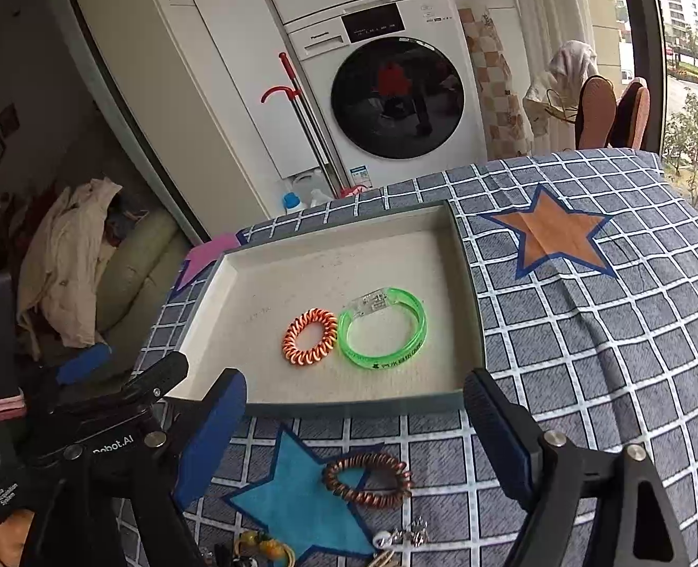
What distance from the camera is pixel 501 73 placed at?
0.961 meters

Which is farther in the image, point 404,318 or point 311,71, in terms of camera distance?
point 311,71

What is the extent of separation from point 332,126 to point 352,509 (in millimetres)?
1199

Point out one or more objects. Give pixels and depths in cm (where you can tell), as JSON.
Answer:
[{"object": "green clear bangle", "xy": [383, 329]}, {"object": "brown spiral ring", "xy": [368, 480]}, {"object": "shallow white tray", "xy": [237, 287], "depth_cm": 39.2}, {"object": "yellow beaded tie", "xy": [268, 548]}, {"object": "orange spiral ring", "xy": [310, 338]}]

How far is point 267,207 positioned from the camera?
42.48 inches

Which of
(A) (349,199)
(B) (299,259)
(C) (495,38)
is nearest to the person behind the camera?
(B) (299,259)

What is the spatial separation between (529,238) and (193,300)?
0.430m

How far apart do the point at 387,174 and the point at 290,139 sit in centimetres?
41.8

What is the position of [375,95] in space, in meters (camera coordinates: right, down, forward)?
(0.092, -0.680, 1.020)

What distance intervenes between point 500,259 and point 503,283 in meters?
0.032

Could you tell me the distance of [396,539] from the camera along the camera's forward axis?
5.99 inches

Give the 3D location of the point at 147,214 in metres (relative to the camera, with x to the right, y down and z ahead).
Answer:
(-0.773, -0.265, 1.039)

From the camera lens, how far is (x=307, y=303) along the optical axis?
1.071 ft

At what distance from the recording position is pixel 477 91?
102.2 cm

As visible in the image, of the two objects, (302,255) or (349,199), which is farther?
(349,199)

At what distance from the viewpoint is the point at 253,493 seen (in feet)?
0.664

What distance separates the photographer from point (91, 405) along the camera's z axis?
0.122m

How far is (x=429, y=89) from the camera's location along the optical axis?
99.1 cm
